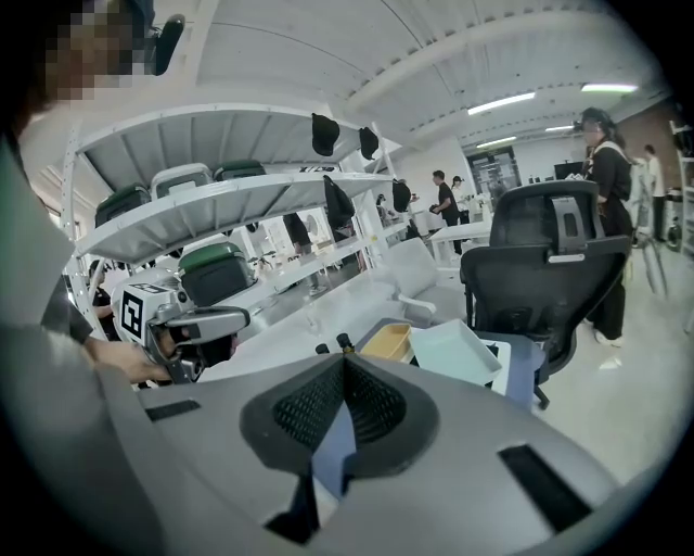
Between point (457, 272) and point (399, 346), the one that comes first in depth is point (399, 346).
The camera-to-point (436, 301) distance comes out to 1118 millimetres.
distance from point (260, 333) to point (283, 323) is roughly 180 millimetres
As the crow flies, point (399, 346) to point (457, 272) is 1140 millimetres.
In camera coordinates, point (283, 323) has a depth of 1117 millimetres.
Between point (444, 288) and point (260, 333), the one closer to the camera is point (260, 333).
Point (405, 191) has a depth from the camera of 1236 millimetres.
